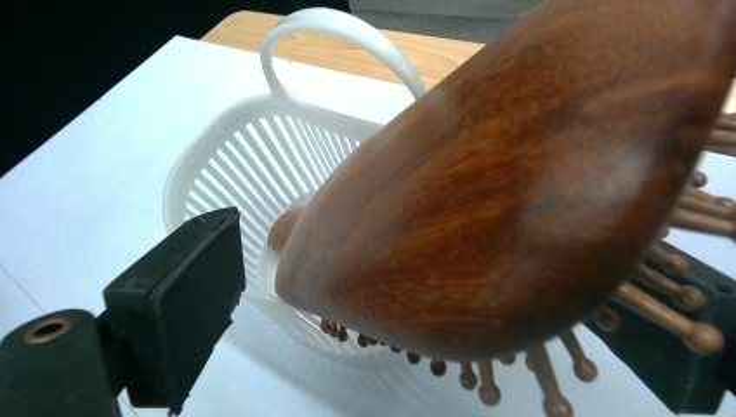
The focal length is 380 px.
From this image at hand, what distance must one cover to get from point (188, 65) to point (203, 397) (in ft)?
1.20

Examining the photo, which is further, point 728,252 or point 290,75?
point 290,75

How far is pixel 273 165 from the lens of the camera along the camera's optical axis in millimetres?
232

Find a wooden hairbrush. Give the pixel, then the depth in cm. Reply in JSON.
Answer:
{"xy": [523, 193], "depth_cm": 3.7}

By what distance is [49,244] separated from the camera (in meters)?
0.31

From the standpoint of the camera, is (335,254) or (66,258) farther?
(66,258)

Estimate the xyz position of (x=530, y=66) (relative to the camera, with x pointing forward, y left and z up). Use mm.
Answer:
(47, -20, 18)

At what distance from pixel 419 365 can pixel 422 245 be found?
0.17 metres

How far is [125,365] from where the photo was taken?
0.197 ft

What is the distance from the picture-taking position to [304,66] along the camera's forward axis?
0.38 m

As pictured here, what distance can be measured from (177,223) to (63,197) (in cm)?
26.0

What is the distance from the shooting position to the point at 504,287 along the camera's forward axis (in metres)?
0.04

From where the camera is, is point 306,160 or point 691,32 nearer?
point 691,32

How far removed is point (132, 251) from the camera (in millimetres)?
288

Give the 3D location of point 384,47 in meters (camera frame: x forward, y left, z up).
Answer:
(0.133, -0.006, 0.057)

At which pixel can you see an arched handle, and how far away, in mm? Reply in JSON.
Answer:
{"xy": [332, 21], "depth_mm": 133}

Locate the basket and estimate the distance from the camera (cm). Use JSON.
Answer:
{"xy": [235, 174], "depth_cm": 21.6}

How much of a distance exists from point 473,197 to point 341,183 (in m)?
0.07

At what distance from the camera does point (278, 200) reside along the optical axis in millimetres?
243

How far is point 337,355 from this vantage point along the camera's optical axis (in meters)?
0.21
